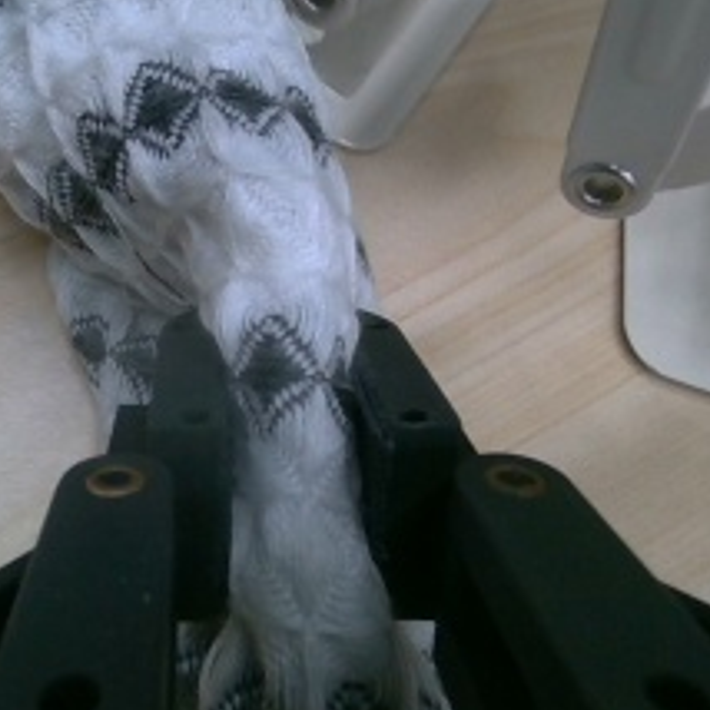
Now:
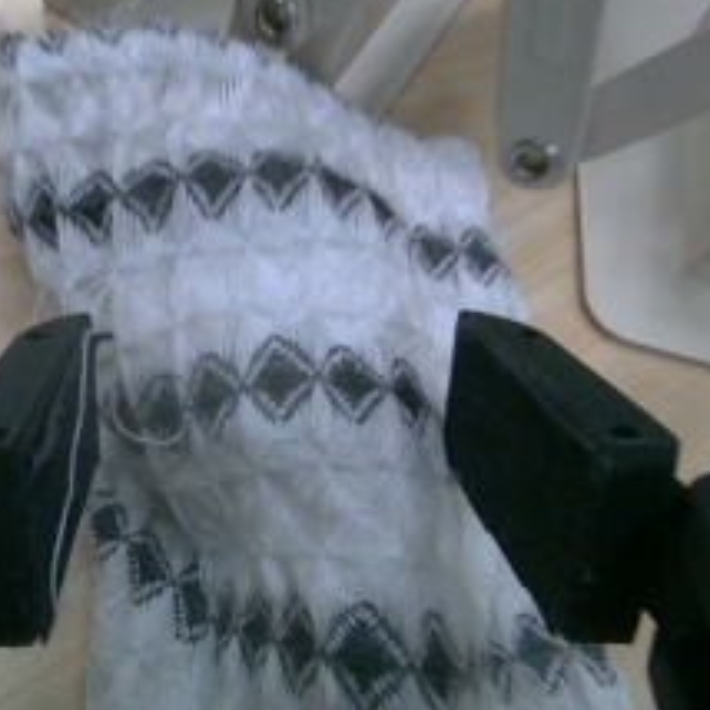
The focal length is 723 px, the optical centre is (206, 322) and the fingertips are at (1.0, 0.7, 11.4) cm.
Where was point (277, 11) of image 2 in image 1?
out of view
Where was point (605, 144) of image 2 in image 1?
[694, 175]
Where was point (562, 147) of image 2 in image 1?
[643, 174]
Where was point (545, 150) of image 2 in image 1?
[621, 175]
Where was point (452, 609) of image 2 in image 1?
out of view
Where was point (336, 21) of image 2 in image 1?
[392, 0]
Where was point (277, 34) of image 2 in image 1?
[319, 10]
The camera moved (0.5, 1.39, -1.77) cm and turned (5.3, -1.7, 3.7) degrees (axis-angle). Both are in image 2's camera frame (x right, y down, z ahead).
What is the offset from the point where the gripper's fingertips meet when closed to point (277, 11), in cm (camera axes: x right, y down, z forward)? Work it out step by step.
In image 1: out of view, so can't triangulate
Depth by eye: about 12.5 cm
Right of the camera = (x - centre x) * depth / focal length = (277 - 206) * 12.5 / 723 = 1.2 cm
Down from the camera = (y - centre y) * depth / focal length = (11 - 322) * 12.5 / 723 = -5.4 cm
Offset = (right, down, depth) - fingertips = (1.2, -5.4, 12.5) - (1.0, 0.7, 11.4) = (0.2, -6.1, 1.1) cm
Between the fingers? no
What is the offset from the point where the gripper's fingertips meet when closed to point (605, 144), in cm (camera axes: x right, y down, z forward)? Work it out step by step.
In image 1: (694, 175)
Lens distortion: small
Corrected for the turn = (694, 175) rotated by (-5.3, 1.7, -3.7) degrees = (709, 209)
Disparity in x = 709 - 605 = 104 px
Pixels from centre = 709 - 206 = 503 px
Depth = (focal length * move right - pixels from centre * move ahead) / disparity = (723 * 0.5 - 503 * (-1.77)) / 104 = (361.5 - (-890.31)) / 104 = 1251.81 / 104 = 12.0 cm
Right of the camera = (x - centre x) * depth / focal length = (605 - 206) * 12.0 / 723 = 6.6 cm
Down from the camera = (y - centre y) * depth / focal length = (144 - 322) * 12.0 / 723 = -3.0 cm
Offset = (right, down, depth) - fingertips = (6.6, -3.0, 12.0) - (1.0, 0.7, 11.4) = (5.6, -3.7, 0.6) cm
Between the fingers? no
